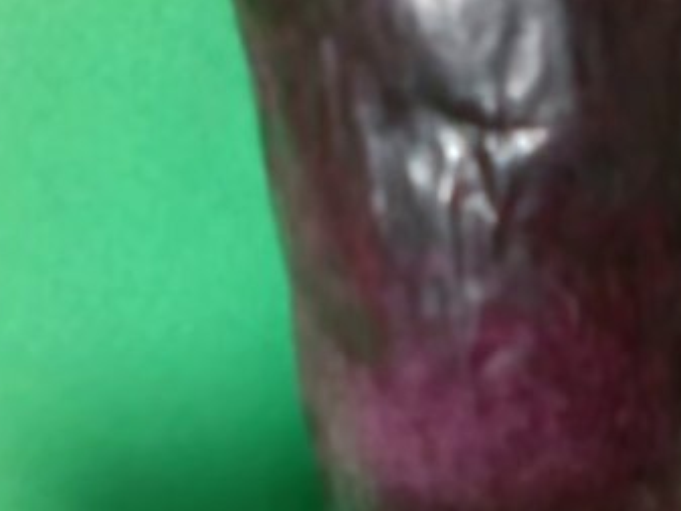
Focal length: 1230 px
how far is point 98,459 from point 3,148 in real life about 3.4 centimetres
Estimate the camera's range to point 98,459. about 13.2 centimetres
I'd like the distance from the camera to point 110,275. about 12.5 centimetres
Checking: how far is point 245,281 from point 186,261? about 0.6 centimetres
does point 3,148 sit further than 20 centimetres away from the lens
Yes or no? no
